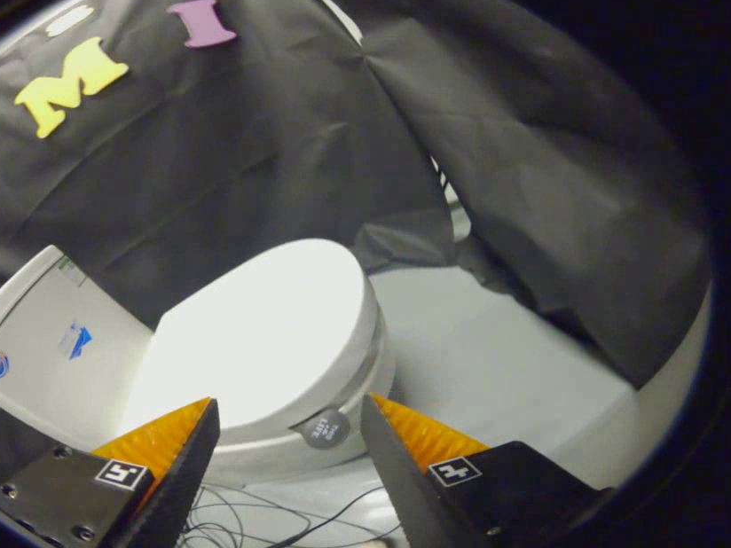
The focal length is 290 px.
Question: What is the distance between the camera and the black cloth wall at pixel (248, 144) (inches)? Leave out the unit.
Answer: 30.7

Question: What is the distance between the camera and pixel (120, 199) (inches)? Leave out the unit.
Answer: 25.6

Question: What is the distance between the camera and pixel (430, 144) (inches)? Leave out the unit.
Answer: 24.6

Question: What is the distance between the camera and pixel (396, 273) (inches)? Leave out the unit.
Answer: 37.8

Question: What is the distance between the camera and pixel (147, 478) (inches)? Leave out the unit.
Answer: 1.8

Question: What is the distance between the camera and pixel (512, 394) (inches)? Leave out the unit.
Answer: 20.1

